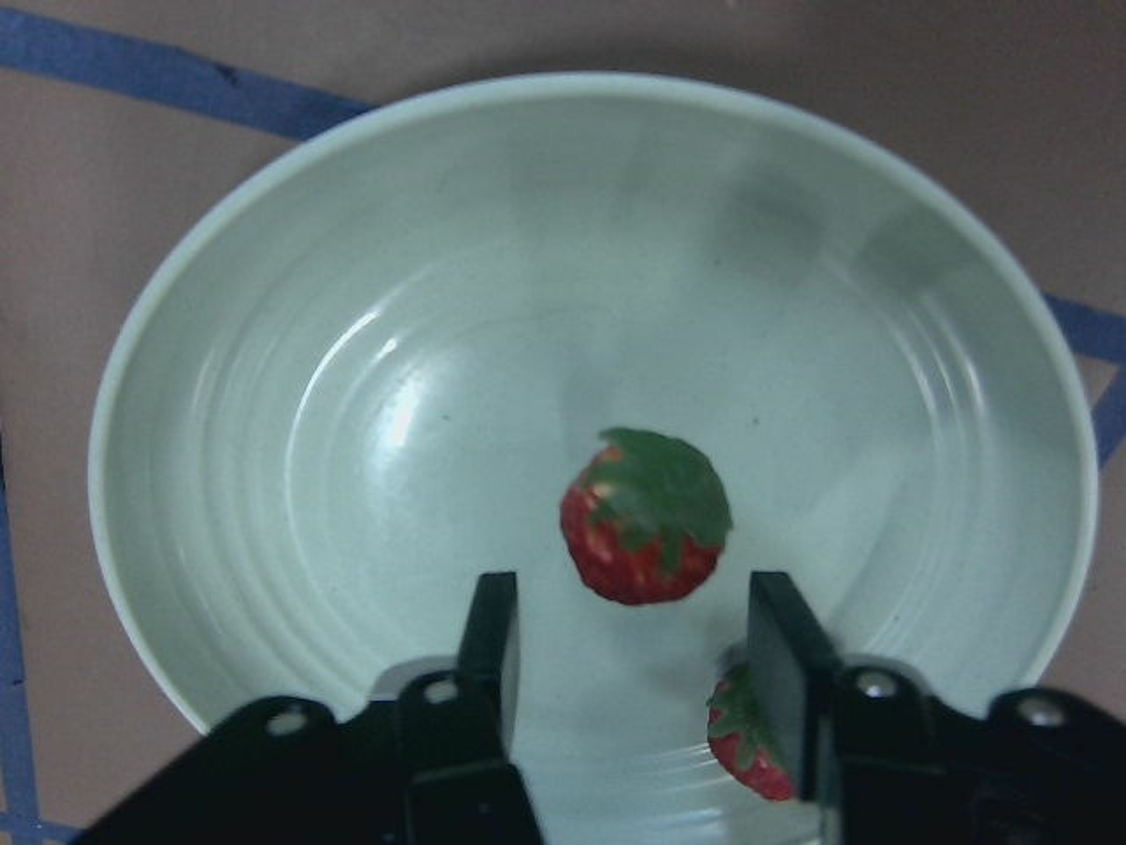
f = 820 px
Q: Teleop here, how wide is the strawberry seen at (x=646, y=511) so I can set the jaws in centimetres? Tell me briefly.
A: Close to 3.4 centimeters.
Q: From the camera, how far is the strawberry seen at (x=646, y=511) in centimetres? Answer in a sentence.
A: It's 16.6 centimeters away.
